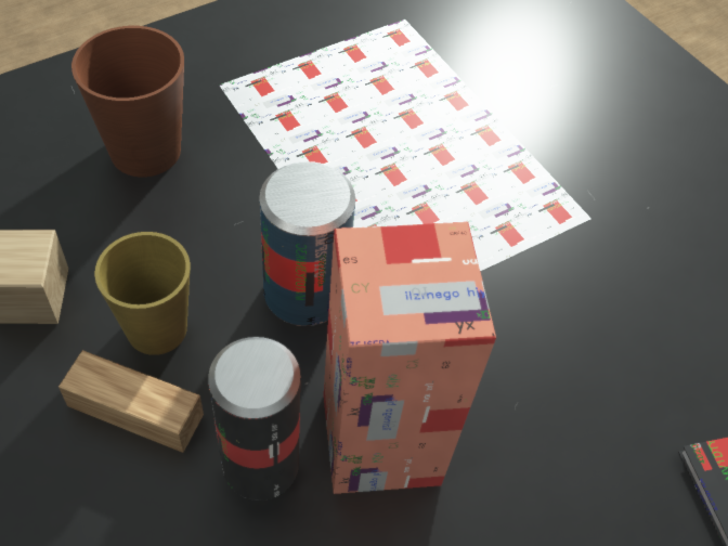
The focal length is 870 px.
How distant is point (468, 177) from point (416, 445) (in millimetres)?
305

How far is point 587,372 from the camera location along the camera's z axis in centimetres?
66.8

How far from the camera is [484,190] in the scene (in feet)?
2.516

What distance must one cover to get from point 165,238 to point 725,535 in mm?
433

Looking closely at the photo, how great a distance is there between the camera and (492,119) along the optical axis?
2.684 feet

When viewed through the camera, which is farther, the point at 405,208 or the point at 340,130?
the point at 340,130

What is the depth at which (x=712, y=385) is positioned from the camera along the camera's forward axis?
26.33 inches

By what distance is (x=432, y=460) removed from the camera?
56.8 centimetres

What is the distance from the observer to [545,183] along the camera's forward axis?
776 mm

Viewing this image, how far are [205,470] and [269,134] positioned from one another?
32.5 centimetres

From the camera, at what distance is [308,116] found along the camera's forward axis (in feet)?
2.642

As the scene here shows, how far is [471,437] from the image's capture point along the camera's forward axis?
62.9cm

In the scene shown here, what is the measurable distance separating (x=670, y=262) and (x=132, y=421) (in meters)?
0.450

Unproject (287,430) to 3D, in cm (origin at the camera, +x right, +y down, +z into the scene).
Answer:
(-4.6, 9.4, 51.7)

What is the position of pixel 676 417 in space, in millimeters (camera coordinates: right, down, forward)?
(229, 106, 651)

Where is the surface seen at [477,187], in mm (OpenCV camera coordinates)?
(99, -75, 768)

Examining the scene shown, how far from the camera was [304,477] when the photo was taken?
60.3 centimetres

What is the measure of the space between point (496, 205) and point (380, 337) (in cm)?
34.7

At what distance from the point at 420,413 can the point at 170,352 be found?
231 millimetres
